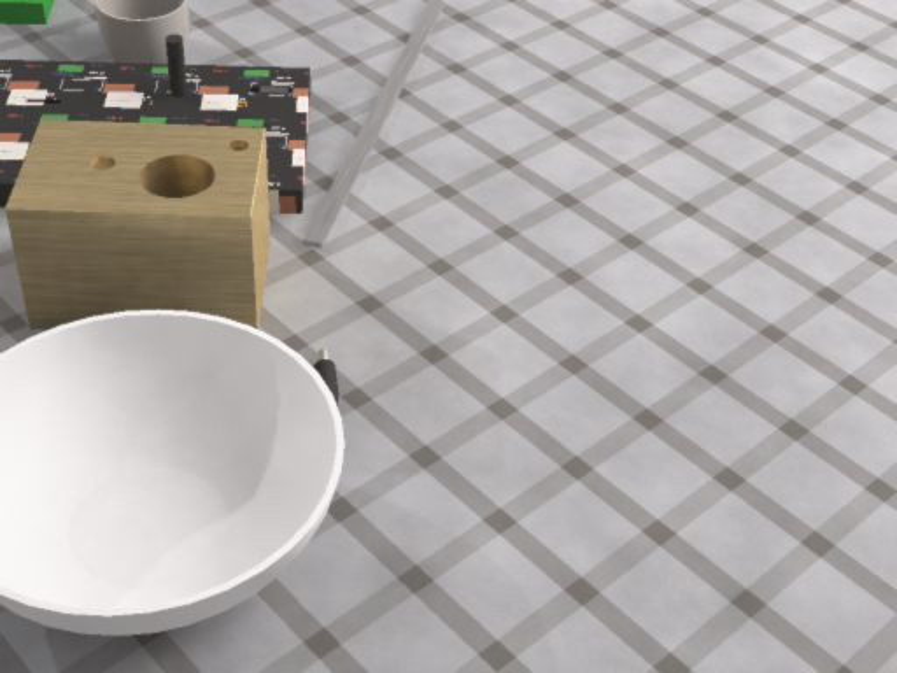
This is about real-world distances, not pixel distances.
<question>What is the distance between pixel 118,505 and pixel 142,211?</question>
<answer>about 13.9 cm</answer>
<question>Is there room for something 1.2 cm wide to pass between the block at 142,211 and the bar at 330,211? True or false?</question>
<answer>true</answer>
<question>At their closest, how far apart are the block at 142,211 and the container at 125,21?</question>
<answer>about 17.7 cm</answer>
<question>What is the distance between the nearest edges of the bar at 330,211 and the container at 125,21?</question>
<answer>about 13.6 cm</answer>
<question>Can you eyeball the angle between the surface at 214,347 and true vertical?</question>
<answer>about 22°</answer>
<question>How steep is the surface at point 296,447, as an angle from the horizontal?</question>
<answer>about 52°</answer>
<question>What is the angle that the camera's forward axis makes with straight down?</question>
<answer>about 48°</answer>
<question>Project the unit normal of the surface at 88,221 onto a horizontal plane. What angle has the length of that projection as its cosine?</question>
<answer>about 1°</answer>
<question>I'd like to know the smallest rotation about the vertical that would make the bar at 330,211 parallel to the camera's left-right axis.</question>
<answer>about 77°</answer>
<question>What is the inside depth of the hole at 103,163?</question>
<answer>about 0.3 cm</answer>
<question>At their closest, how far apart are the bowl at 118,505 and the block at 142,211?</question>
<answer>about 4.4 cm</answer>
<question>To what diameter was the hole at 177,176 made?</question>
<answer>about 3.7 cm</answer>
